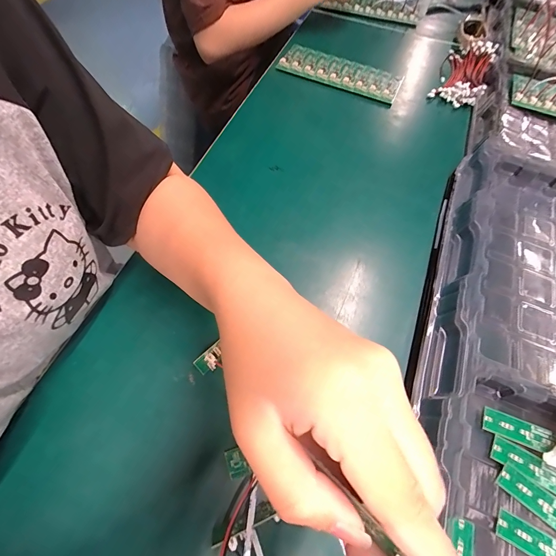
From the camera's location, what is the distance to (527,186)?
37.1 centimetres

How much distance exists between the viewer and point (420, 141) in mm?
493

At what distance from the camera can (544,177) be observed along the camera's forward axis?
36.4 centimetres

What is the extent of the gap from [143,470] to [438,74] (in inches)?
26.91

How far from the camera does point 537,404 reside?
0.800ft

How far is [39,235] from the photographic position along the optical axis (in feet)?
0.650

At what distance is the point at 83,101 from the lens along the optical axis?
0.200 meters

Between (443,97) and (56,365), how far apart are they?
0.625m

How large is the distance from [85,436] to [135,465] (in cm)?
5.1

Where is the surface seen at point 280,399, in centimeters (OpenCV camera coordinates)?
(0.1, 4.2, 10.7)

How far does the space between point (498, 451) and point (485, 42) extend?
655 mm

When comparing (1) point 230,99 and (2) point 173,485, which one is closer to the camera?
(2) point 173,485

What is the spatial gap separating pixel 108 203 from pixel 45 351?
123 mm

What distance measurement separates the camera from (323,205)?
0.501m

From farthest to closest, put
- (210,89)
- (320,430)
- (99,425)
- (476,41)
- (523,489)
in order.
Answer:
(210,89)
(476,41)
(99,425)
(523,489)
(320,430)

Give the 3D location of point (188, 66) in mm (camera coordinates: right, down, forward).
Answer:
(-206, -488, 726)

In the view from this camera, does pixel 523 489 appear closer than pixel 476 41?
Yes

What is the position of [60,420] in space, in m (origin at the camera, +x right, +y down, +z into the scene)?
(-0.179, 0.117, 0.257)

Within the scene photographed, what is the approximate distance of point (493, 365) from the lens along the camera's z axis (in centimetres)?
24.0

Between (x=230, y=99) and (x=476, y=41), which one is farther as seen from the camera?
(x=230, y=99)

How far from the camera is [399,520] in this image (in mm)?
91

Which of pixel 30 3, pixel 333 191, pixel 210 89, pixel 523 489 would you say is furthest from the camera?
pixel 210 89

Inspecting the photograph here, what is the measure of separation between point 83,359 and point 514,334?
0.386m
